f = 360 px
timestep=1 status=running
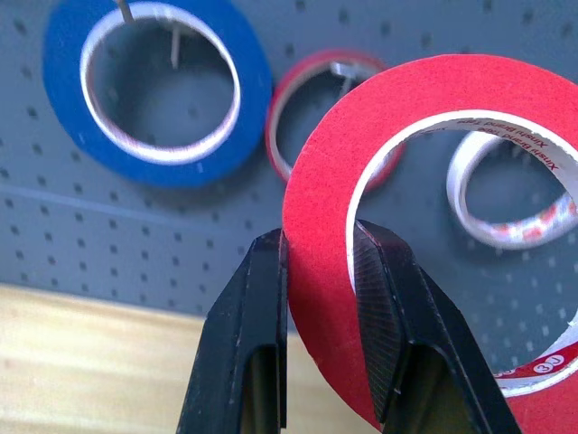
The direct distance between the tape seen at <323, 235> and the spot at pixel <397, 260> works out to two centimetres.
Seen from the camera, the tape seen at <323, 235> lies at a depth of nine centimetres.
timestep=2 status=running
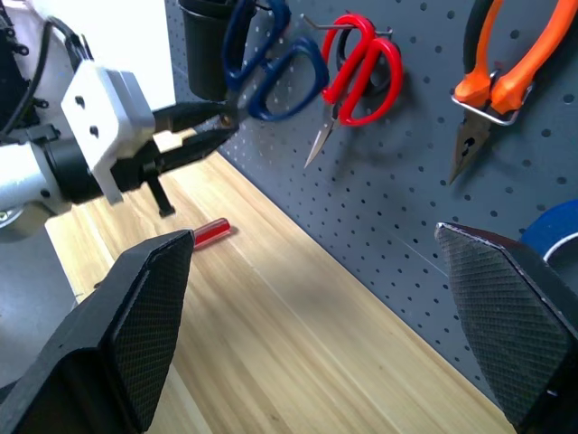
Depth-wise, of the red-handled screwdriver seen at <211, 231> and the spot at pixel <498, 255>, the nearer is the spot at pixel <498, 255>.
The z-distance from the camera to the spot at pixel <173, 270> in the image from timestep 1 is twenty-nine centimetres.
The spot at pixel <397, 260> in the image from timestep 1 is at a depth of eight centimetres.
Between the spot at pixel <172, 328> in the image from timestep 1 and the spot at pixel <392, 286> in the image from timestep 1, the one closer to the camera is the spot at pixel <392, 286> in the image from timestep 1.
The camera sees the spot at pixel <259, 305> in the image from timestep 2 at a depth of forty-two centimetres.
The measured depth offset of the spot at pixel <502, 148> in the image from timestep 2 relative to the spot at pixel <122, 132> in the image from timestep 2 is five centimetres.
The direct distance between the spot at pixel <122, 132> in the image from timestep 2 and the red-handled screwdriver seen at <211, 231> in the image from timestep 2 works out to twenty-nine centimetres.
